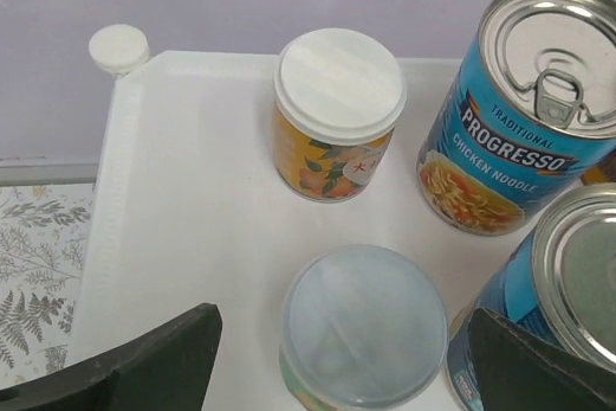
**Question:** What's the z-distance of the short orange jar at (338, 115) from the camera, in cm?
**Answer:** about 21.7 cm

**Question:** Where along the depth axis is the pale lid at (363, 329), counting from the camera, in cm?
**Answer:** about 18.2 cm

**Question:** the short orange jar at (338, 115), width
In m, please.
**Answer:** about 0.061 m

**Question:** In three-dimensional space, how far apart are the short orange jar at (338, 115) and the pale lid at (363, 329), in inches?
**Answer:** about 4.0 in

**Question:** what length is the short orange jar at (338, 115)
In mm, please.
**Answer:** about 93 mm

